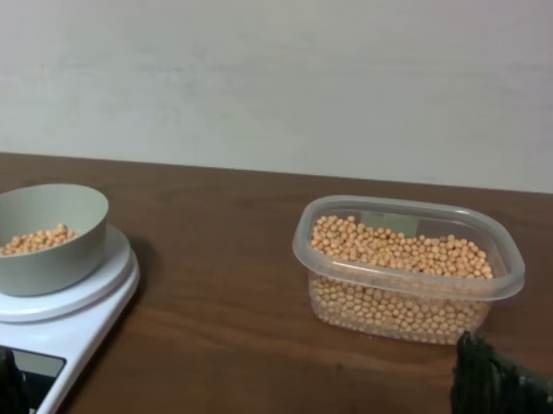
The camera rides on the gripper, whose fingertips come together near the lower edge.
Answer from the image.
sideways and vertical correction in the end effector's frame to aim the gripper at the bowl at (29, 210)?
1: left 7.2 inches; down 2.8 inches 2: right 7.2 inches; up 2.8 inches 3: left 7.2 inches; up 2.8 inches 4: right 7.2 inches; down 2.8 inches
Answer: 1
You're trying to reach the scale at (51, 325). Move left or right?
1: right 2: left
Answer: 2
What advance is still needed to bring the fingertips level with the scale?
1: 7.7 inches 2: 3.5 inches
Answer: 1
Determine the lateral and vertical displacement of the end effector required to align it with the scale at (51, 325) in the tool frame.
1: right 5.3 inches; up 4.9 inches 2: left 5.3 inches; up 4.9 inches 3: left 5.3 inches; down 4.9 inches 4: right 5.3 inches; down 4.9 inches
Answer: 3
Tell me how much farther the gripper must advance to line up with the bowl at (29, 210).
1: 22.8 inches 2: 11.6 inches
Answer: 2
